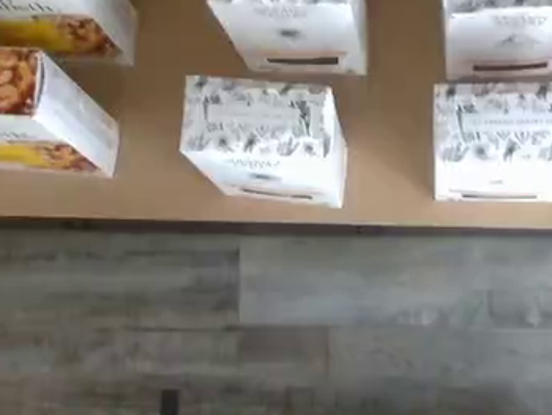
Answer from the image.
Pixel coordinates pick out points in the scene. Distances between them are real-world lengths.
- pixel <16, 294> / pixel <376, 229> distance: 40.2 centimetres
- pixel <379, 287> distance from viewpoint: 100.4 centimetres
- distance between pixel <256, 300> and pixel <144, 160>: 18.9 centimetres
